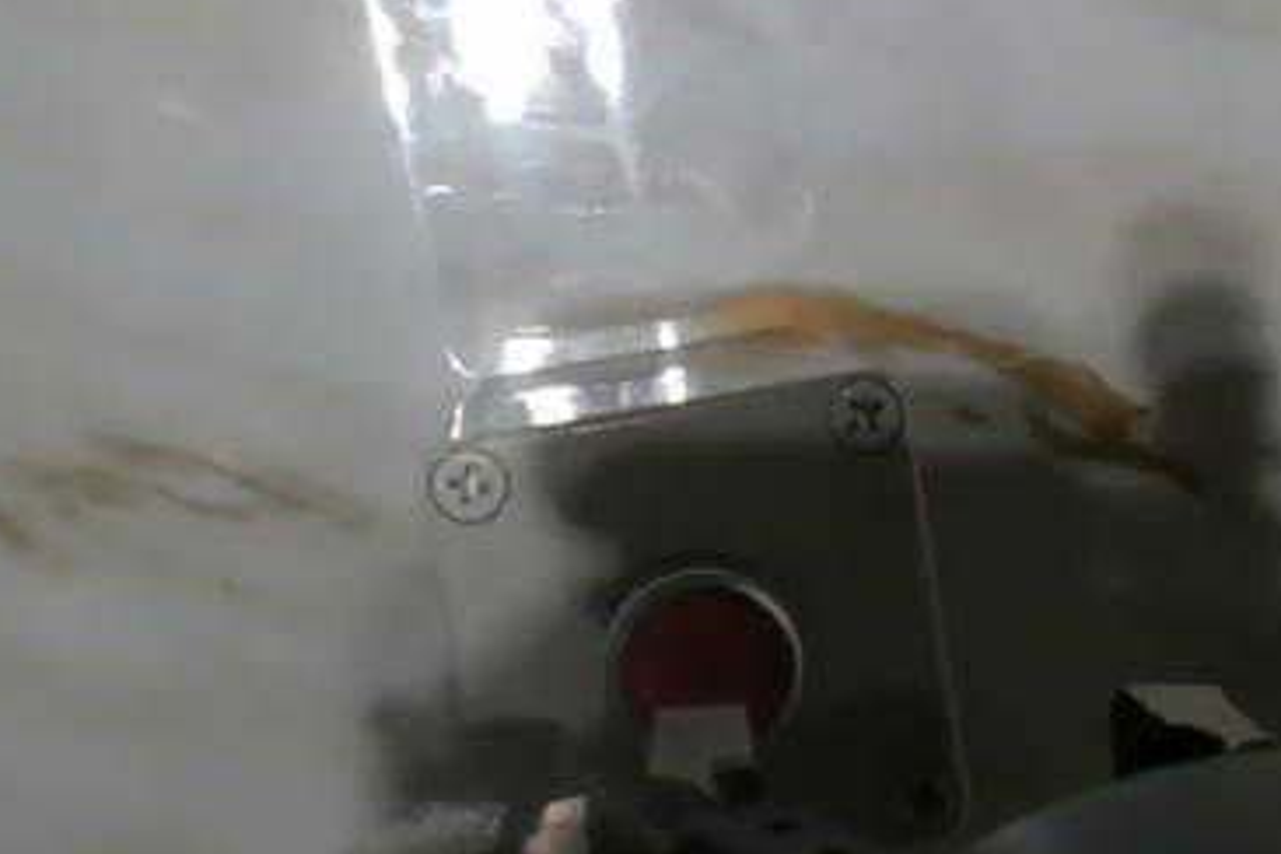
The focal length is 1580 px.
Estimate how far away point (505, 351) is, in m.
0.315
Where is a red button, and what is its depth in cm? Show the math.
Pixel: (708, 649)
Edge pixels: (622, 646), (795, 667)
Span in the image = √((795 - 622)² + (667 - 646)²) = 174 px
Physical span ≈ 2.6 cm
Depth = focal length × physical span / span in the image = 1580 × 2.6 / 174 = 23.6 cm
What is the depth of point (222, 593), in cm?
31.6
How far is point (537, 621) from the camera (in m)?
0.234
